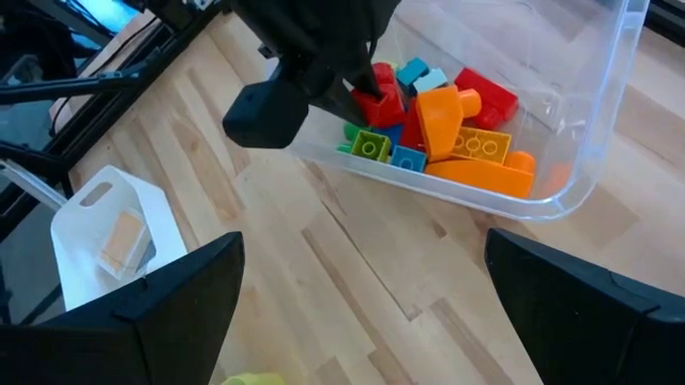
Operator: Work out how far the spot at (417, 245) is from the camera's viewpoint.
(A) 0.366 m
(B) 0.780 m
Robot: A
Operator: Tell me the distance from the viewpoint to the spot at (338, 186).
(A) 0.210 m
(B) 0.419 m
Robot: B
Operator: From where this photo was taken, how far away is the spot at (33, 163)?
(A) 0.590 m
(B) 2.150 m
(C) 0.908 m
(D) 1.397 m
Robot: A
